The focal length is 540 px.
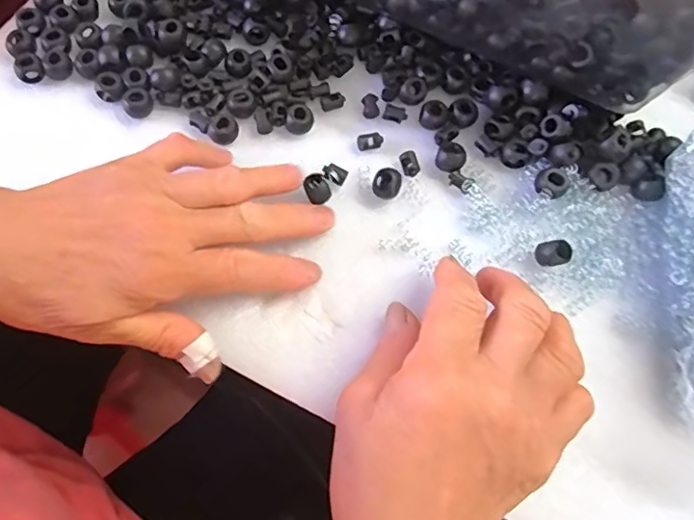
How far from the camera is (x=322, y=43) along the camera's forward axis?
0.341 metres

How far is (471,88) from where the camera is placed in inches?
13.70

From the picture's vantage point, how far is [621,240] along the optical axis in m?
0.333

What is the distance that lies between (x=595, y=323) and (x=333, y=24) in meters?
0.233

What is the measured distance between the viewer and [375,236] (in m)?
0.312

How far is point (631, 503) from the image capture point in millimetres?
287

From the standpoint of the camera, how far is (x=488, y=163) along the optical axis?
338mm

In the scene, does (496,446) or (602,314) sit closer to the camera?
(496,446)

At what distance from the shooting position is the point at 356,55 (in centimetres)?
34.8

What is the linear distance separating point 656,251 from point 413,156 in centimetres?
14.5

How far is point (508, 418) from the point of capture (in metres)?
0.221

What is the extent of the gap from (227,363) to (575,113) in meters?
0.247

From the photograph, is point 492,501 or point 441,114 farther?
point 441,114

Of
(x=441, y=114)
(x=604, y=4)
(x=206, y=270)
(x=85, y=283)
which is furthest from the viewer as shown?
(x=441, y=114)

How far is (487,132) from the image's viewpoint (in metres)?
0.342

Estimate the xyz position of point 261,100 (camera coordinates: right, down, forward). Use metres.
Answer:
(-0.053, -0.097, 0.320)

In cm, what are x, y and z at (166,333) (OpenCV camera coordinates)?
(-8.7, 3.5, 24.9)

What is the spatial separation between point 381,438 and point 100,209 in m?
0.158

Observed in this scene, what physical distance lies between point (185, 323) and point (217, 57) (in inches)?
6.70

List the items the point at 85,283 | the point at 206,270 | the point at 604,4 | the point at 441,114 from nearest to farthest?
the point at 85,283 → the point at 206,270 → the point at 604,4 → the point at 441,114

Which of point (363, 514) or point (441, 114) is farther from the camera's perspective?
point (441, 114)

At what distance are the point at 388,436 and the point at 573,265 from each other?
6.41 inches

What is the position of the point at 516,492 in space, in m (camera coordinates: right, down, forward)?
(0.067, 0.095, 0.236)
